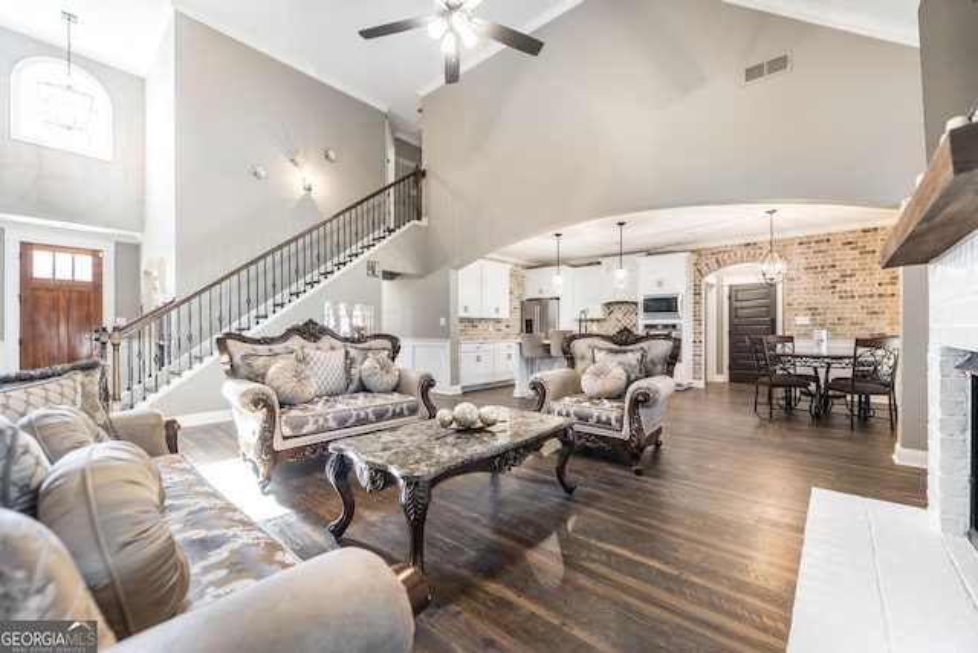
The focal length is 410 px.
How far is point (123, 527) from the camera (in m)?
0.708
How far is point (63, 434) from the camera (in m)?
1.055
